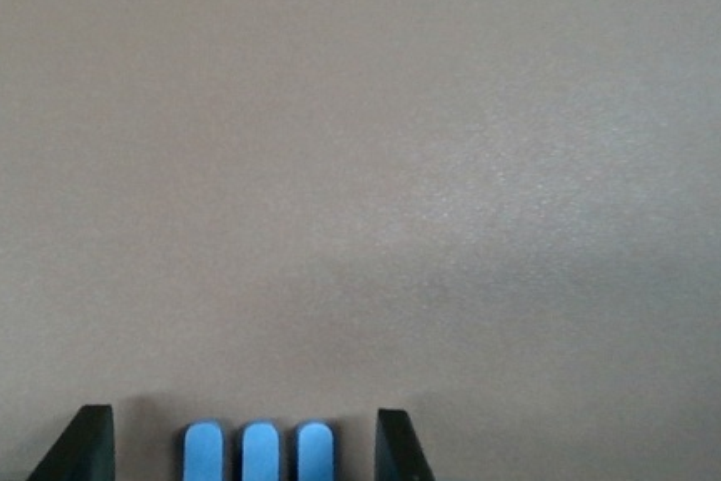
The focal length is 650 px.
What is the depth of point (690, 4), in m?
0.199
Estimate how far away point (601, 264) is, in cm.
18.2
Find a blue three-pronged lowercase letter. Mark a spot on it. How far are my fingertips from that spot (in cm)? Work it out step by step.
Where the fingertips would meet: pixel (243, 455), depth ≈ 16.4 cm
Blue three-pronged lowercase letter: pixel (257, 476), depth ≈ 15.8 cm
Ahead = object depth - fingertip depth = 15.8 - 16.4 = -0.6 cm
Right of the fingertips ≈ 0.4 cm
Down from the fingertips ≈ 0.3 cm
Straight-line distance = √(ahead² + right² + down²) = √((-0.6)² + 0.4² + 0.3²) = 0.8 cm
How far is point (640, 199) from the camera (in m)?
0.186
